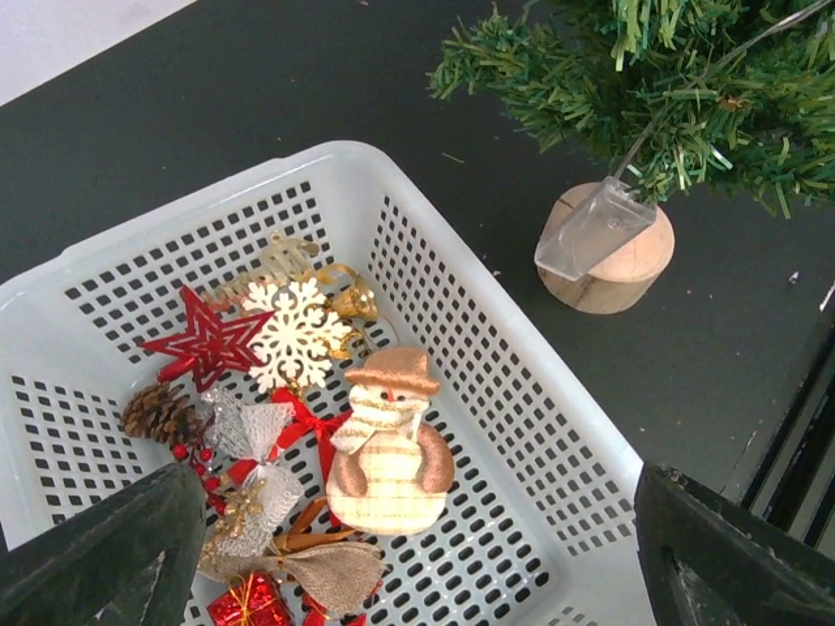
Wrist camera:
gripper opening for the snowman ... 7.2cm
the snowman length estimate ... 12.5cm
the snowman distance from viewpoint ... 32.8cm
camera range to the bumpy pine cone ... 32.8cm
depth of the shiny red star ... 34.8cm
